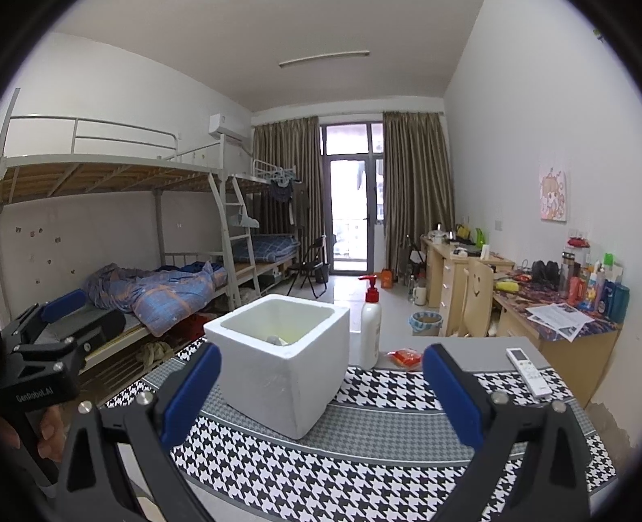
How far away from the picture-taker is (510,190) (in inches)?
62.11

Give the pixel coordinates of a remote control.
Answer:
(528, 372)

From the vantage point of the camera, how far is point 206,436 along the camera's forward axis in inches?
11.37

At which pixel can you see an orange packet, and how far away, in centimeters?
(404, 357), 48.2 centimeters

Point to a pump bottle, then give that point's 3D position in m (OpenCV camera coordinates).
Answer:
(370, 323), at (0.096, 0.119, 0.462)

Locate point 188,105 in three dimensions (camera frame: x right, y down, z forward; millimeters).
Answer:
(-1776, -2121, 2530)

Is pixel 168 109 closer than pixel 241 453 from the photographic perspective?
No

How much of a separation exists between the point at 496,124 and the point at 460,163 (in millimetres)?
1362

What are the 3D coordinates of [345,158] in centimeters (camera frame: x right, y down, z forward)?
(41.5, -173.0, 395.3)

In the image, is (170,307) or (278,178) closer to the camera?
(170,307)

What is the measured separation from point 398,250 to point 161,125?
3.764 m

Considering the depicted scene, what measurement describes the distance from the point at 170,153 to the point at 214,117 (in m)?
1.016

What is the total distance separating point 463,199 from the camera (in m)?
2.926

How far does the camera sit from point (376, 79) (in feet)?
9.654

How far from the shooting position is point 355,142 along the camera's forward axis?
3885 mm

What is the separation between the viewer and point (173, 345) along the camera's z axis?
1647mm

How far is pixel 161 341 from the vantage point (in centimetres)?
155.5

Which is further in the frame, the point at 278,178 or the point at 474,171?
the point at 278,178

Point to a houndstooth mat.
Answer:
[382, 457]

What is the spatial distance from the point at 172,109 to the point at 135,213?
55.85 inches

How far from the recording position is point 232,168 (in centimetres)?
369.8
